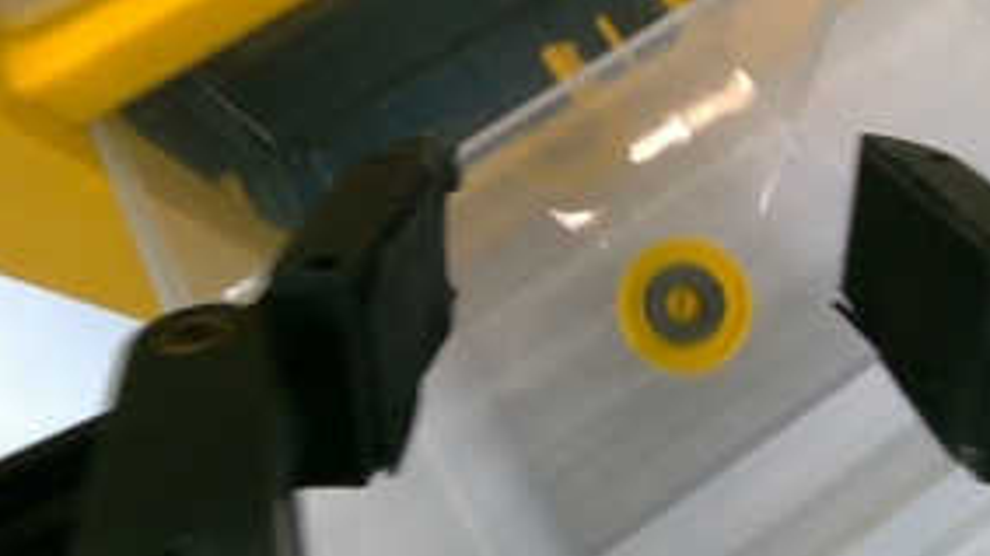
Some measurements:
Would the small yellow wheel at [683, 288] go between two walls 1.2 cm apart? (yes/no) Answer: no
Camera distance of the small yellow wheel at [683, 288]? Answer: 17.4 cm
